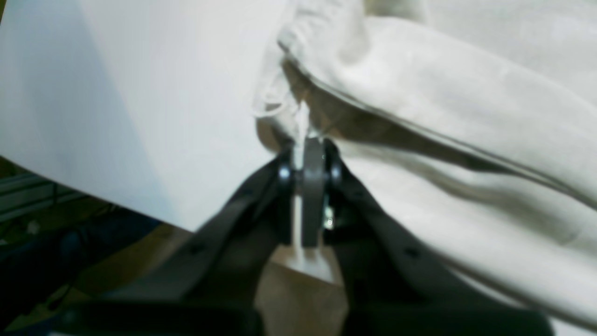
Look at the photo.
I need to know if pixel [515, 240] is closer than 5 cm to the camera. no
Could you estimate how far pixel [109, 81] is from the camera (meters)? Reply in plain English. Seen from the camera, pixel [109, 81] lies at a depth of 0.15 m.
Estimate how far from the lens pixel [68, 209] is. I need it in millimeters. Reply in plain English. Pixel [68, 209] appears at a camera distance of 983 mm.
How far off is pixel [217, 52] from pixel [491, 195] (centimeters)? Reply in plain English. Measured in 3D, the distance from pixel [491, 195] to pixel [217, 52] is 14 cm.
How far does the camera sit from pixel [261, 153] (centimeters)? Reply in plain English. The z-distance from the camera to pixel [261, 153] is 13 cm.
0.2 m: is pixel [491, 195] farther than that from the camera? no
